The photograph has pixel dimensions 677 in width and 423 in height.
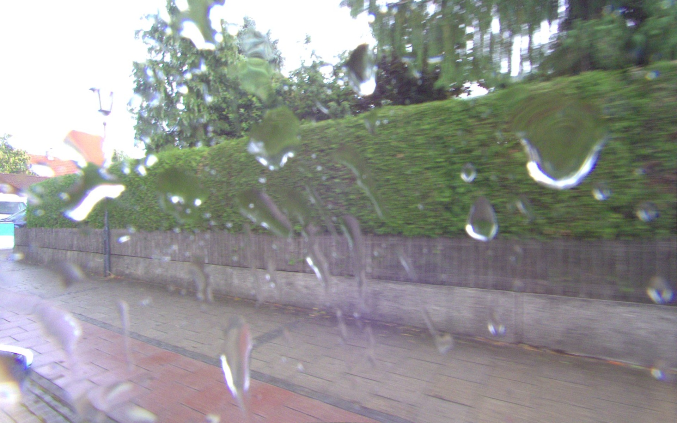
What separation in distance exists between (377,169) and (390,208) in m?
0.49

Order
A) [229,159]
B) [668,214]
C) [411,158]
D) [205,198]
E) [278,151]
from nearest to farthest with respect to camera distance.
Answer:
[668,214] < [411,158] < [278,151] < [229,159] < [205,198]

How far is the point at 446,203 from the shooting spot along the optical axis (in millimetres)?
3834

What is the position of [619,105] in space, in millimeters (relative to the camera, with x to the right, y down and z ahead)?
(2441, -940, 3008)

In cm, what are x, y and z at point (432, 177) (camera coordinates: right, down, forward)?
(105, -43, 389)

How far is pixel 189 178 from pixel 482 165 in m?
4.96

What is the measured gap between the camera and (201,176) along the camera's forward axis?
6072 millimetres

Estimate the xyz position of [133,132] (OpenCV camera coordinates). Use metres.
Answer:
(-6.23, -2.49, 10.51)

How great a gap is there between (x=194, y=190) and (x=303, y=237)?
249 centimetres

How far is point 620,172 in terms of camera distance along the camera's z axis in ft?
9.89

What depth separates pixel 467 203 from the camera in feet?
12.0

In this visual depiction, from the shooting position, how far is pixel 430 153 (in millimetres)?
3910

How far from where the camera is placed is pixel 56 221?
33.0 feet

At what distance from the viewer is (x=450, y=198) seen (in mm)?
3809

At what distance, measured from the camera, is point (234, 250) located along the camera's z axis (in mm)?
5750

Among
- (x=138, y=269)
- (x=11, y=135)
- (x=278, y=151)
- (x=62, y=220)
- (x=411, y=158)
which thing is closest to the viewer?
(x=411, y=158)

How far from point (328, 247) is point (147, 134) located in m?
7.92

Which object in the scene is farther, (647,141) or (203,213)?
(203,213)

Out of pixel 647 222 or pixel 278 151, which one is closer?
pixel 647 222

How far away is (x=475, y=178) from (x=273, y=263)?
3121mm

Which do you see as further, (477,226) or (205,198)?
(205,198)

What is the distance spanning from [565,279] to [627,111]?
1505 mm

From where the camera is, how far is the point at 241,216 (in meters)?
5.52
